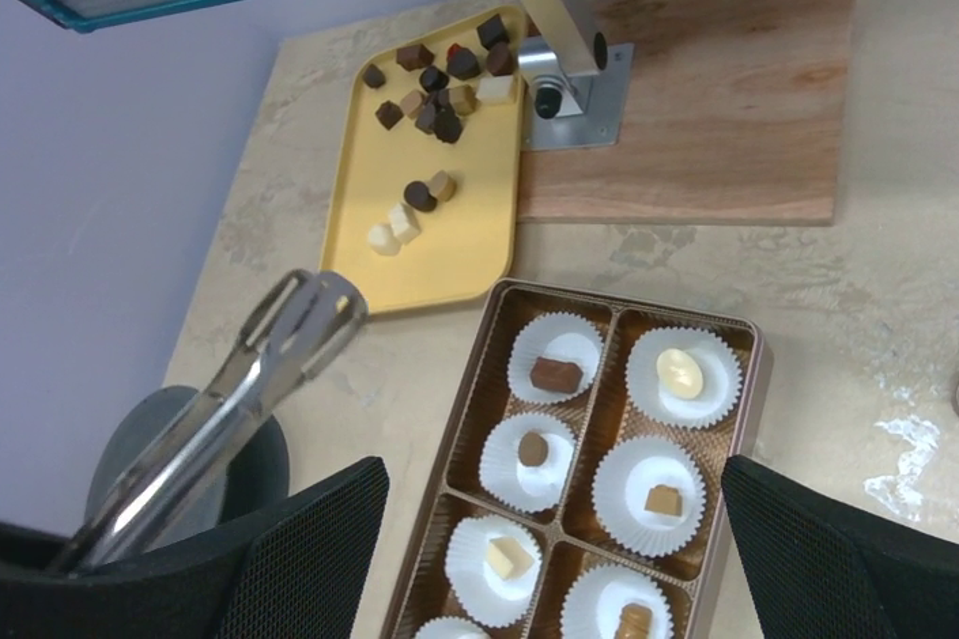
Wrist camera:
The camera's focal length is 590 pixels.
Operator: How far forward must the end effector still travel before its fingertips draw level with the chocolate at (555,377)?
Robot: 214 millimeters
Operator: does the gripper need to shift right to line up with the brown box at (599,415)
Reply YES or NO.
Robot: YES
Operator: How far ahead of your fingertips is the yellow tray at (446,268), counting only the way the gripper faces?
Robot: 337 millimeters
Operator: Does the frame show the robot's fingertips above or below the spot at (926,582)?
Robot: above
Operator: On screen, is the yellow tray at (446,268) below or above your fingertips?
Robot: above
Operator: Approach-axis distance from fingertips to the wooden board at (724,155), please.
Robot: 327 millimeters
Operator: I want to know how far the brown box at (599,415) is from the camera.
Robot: 401 millimeters
